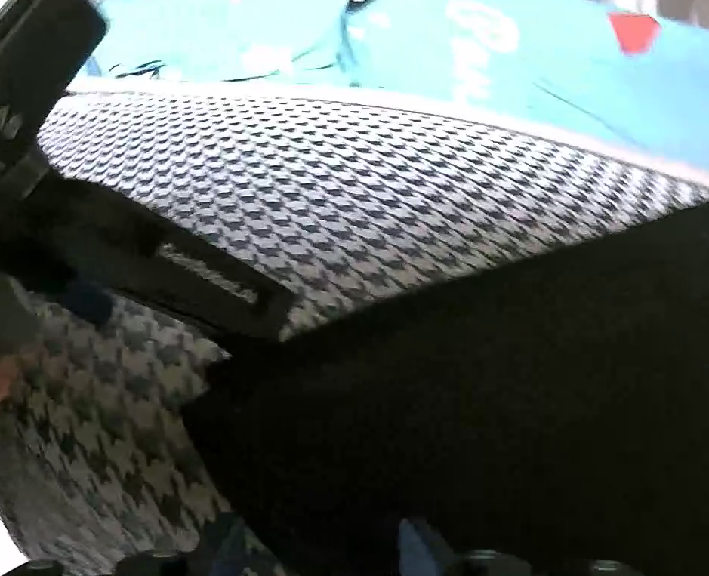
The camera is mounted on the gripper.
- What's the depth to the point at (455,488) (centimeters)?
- Looks like 18.9 centimeters.
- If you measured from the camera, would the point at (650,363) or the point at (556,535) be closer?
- I'd say the point at (556,535).
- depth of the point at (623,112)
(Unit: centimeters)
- Estimated at 54.7 centimeters.
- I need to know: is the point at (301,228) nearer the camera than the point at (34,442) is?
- No.
